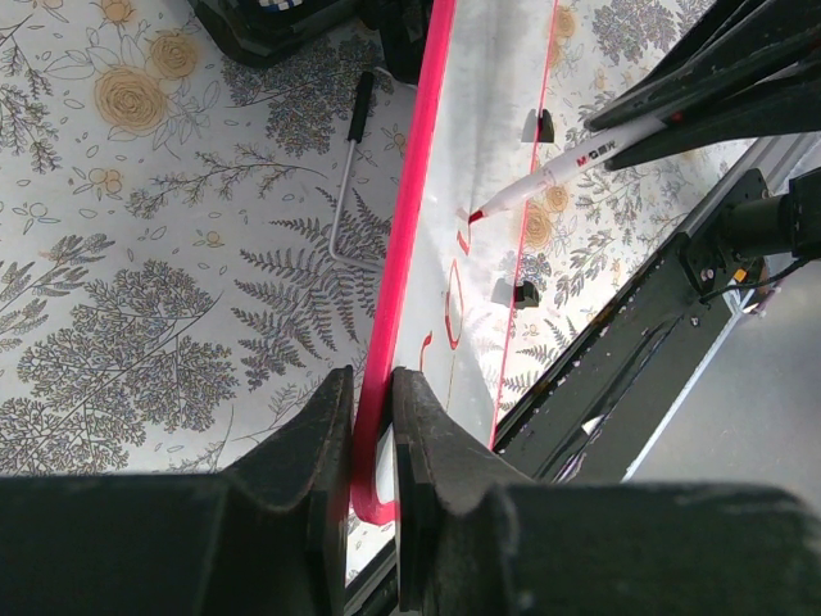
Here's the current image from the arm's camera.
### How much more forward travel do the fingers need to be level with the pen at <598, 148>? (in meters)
0.094m.

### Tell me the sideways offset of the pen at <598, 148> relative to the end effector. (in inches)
3.1in right.

